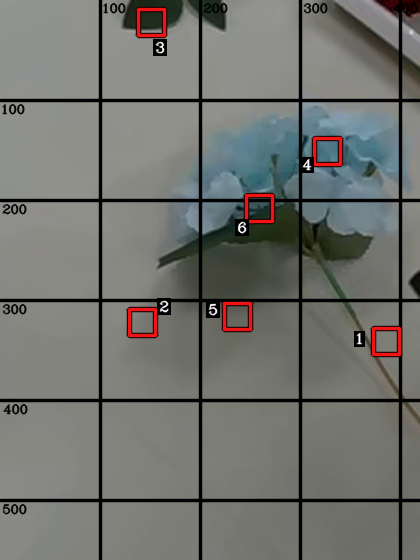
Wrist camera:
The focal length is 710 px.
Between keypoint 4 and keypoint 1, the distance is 14.8 cm.
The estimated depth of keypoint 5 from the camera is 48.1 cm.
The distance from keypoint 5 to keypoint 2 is 6.6 cm.
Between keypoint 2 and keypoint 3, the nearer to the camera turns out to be keypoint 2.
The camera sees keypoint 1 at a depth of 50.7 cm.
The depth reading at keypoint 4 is 45.7 cm.
